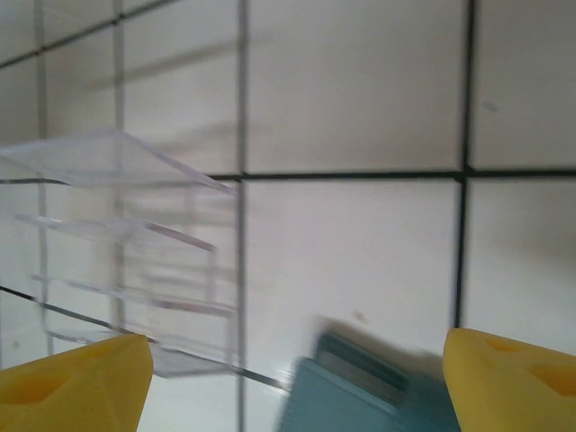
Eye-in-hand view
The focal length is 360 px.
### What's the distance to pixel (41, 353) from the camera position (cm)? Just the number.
29.7

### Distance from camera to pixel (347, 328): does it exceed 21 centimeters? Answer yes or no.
No

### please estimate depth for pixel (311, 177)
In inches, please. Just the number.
6.1

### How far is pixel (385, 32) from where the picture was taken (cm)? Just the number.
13.6

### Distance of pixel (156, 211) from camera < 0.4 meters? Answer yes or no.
Yes

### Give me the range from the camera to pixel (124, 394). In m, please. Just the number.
0.081

